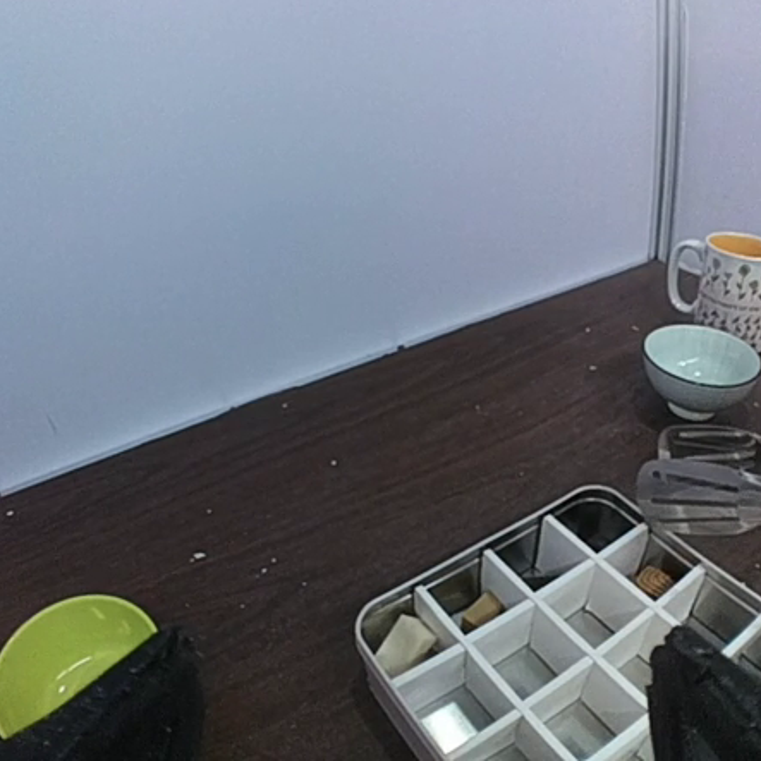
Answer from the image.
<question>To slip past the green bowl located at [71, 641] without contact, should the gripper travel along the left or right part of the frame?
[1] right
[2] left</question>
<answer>[1]</answer>
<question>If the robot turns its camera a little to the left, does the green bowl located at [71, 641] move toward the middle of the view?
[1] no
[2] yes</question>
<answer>[2]</answer>
